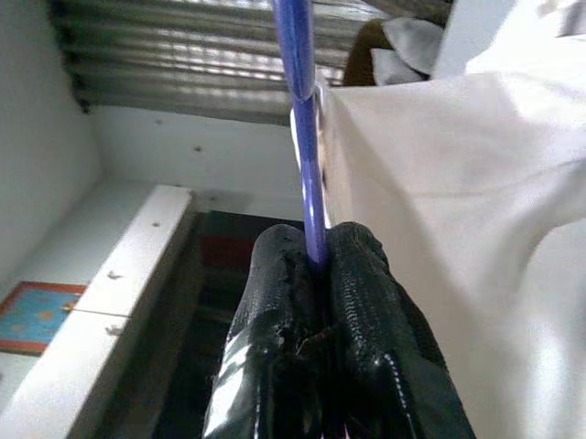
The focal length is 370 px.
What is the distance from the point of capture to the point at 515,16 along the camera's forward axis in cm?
34.4

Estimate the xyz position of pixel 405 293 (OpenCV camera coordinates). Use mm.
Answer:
(20, 14, 68)

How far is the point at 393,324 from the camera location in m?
0.060

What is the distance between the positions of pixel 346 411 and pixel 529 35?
0.371 metres

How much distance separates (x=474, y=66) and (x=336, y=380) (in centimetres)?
45.2

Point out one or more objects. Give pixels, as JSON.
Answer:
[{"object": "shirt", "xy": [440, 164]}]

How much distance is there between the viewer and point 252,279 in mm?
71

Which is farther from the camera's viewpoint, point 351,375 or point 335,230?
point 335,230

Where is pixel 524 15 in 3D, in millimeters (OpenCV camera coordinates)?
(206, -183, 330)

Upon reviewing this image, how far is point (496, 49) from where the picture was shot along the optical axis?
0.365m

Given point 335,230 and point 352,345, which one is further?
point 335,230

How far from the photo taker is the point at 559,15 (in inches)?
11.46

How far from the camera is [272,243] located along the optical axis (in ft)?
0.263

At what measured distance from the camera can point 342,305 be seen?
0.066m

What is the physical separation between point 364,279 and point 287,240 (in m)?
0.021

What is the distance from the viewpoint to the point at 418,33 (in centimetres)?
111.6

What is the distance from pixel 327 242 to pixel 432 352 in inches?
1.21
